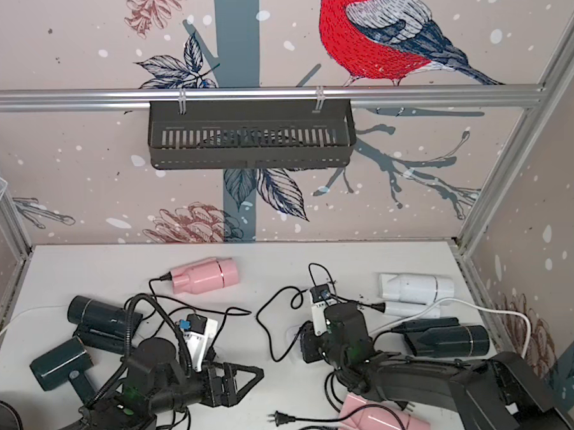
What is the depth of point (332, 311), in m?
0.791
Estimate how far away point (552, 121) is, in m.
0.956
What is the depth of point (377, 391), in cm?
70.2
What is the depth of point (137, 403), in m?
0.674
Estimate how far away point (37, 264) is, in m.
1.214
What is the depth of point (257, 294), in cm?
112.1
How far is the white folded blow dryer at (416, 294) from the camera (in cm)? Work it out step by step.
True size ≈ 16.7 cm
Endpoints: (378, 294), (454, 294)
Apparent size = 454 − 378 = 76 px
Focal length ≈ 460 px
Distance from the camera = focal length × true size ÷ apparent size = 460 × 16.7 ÷ 76 = 101.1 cm
